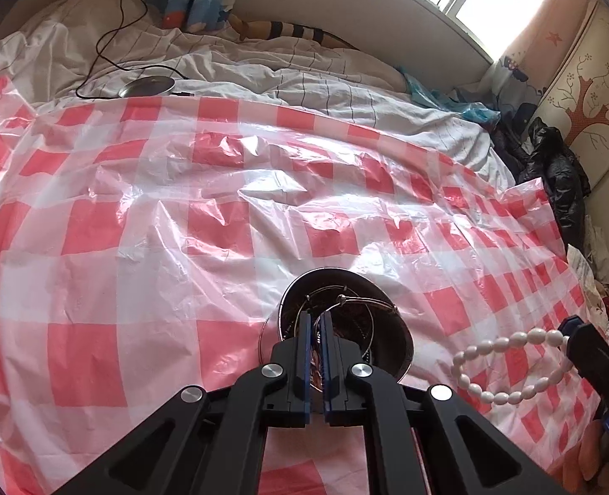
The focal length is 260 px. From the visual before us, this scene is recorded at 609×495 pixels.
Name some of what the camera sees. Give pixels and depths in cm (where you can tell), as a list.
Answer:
- bracelet [506, 376]
- open round metal tin [401, 338]: 17.2 cm
- white striped duvet [313, 86]: 48.1 cm
- thin silver bangle [367, 302]
- sheet [145, 233]: 17.1 cm

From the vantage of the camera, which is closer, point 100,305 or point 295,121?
point 100,305

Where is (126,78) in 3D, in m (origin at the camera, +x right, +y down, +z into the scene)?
(-0.321, -0.306, 0.307)

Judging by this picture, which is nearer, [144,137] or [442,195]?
[144,137]

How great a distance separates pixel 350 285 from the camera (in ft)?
0.631

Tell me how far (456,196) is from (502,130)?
73.4 centimetres

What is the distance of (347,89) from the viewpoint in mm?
502

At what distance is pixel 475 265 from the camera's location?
31.6 cm

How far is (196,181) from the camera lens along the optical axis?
0.747 ft

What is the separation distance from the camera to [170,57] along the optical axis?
1.259ft

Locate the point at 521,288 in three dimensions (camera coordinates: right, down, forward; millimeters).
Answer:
(401, 72, 348)

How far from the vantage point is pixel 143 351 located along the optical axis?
12.9 cm

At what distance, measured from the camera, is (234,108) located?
31.6 cm

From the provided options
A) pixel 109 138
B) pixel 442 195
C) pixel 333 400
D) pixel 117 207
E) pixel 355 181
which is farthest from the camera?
pixel 442 195

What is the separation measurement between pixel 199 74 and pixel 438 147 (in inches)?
22.55

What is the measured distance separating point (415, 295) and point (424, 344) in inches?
2.08

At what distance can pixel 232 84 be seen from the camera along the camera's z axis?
1.301 feet

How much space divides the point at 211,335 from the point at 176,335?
23mm
